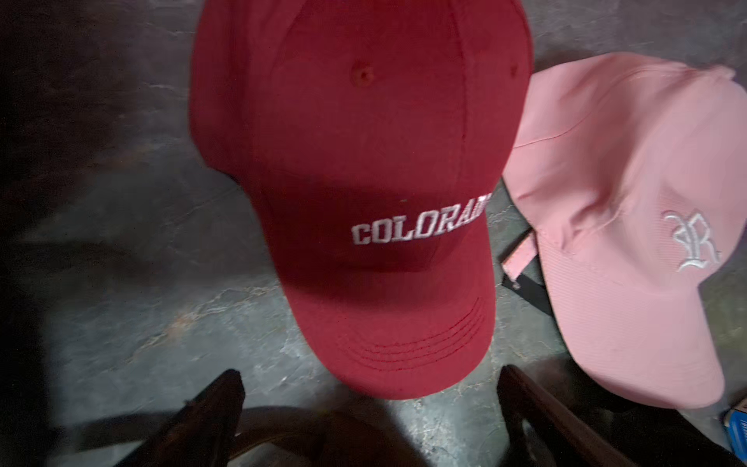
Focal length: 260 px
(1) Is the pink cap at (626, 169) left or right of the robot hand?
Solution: right
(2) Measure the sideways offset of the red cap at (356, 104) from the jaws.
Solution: left: 5 millimeters
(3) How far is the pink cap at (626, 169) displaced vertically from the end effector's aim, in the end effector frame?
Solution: up: 46 millimeters
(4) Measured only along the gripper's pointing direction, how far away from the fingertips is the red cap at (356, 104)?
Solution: 38 millimeters
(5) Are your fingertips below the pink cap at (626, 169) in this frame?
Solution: yes
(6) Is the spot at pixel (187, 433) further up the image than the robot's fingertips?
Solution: no
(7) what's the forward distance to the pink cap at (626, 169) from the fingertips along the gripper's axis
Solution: 103 millimeters
